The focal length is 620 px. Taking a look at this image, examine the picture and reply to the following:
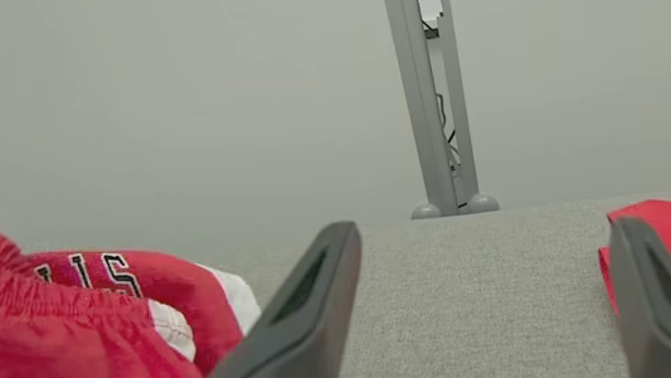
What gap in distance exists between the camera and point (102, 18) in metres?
0.787

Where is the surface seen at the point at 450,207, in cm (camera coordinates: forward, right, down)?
(78.4, 14.5, 2.3)

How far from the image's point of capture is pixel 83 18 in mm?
791

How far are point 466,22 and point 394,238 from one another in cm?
33.8

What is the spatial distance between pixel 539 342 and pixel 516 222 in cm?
15.9

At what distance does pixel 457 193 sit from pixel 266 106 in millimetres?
257

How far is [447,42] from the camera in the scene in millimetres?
709

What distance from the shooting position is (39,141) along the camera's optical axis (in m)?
0.873

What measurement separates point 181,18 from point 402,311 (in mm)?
527

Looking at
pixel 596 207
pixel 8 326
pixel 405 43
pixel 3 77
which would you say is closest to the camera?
pixel 8 326

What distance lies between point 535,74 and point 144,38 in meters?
0.457

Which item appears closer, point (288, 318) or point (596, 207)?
point (288, 318)

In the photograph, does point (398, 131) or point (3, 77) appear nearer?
point (398, 131)

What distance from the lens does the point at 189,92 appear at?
2.618ft

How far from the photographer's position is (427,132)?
0.754m

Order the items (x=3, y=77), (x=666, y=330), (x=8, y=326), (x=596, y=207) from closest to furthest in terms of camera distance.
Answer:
(x=666, y=330), (x=8, y=326), (x=596, y=207), (x=3, y=77)

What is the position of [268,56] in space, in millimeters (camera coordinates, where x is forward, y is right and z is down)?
(757, -74, -155)

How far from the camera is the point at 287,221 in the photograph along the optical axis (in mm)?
834

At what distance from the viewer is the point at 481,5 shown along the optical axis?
0.683 m

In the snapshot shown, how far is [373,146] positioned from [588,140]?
0.265 metres

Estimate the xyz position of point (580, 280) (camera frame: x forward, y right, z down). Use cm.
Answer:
(34.2, 14.2, 5.4)

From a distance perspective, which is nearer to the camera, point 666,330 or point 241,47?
point 666,330

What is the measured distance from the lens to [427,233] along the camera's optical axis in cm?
46.1
